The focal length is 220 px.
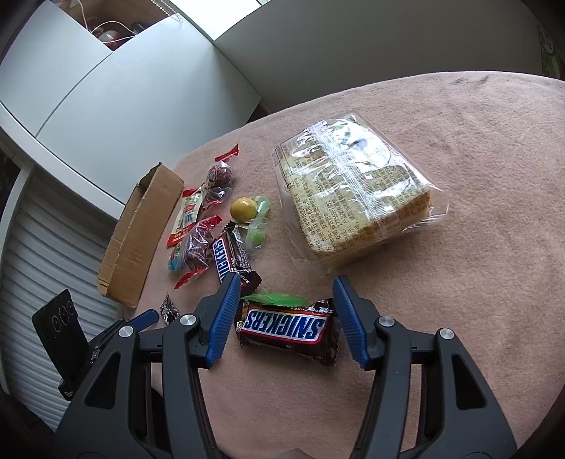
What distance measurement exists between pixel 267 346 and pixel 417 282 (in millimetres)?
101

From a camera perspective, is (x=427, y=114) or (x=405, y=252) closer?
(x=405, y=252)

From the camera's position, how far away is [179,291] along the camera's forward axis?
227 millimetres

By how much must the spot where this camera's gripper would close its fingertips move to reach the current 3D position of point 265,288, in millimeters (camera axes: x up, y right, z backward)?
(-14, -15, -34)

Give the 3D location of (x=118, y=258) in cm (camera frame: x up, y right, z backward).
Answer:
(-5.5, -25.4, -26.2)

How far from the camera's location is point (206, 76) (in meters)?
0.567

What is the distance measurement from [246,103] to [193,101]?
227mm

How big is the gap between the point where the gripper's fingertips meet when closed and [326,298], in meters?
0.030

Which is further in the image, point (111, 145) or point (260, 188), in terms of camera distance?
point (111, 145)

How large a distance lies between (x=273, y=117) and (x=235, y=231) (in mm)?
198

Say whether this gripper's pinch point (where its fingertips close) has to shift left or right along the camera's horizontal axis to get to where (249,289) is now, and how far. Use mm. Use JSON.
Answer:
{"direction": "left", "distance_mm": 27}

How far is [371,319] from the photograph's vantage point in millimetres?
74

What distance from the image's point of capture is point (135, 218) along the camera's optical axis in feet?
0.955

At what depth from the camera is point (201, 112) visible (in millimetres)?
575

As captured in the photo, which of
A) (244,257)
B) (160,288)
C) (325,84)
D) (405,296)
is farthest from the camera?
(325,84)

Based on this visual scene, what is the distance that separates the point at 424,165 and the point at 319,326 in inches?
5.24

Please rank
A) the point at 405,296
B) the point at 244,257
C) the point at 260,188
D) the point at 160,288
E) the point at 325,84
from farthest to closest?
1. the point at 325,84
2. the point at 160,288
3. the point at 260,188
4. the point at 244,257
5. the point at 405,296

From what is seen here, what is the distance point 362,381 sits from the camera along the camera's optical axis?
0.091 metres

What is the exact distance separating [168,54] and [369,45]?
609 millimetres

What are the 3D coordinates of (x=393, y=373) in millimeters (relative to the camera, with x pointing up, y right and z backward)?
(-44, 32, -46)

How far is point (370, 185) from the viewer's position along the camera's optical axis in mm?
114

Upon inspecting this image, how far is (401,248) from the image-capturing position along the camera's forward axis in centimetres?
12.0

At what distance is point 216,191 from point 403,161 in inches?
8.18

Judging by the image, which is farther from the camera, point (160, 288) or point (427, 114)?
point (160, 288)

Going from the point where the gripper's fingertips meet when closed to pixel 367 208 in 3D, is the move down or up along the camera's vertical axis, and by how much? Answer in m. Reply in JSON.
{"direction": "up", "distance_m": 0.044}

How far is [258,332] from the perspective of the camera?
0.125m

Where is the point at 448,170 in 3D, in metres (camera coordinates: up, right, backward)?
(0.037, 0.118, -0.119)
